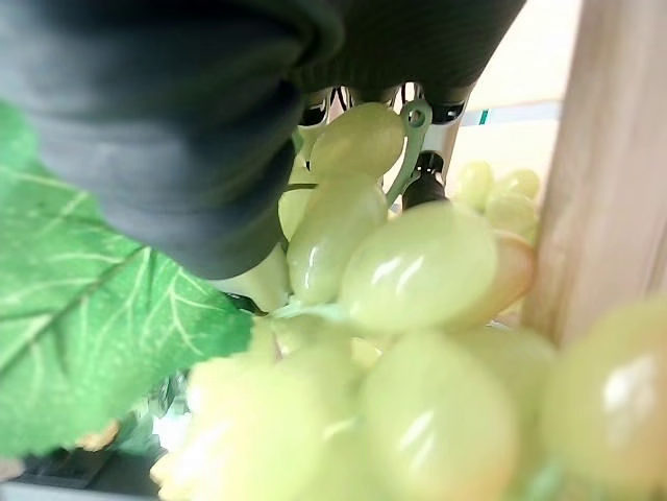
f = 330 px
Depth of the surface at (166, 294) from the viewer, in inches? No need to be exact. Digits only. 4
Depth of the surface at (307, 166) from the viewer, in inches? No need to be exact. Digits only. 5
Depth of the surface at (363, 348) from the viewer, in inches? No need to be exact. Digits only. 4
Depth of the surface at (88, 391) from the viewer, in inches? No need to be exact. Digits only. 3
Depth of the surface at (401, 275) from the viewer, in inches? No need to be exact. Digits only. 3
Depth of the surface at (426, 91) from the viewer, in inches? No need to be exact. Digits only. 4
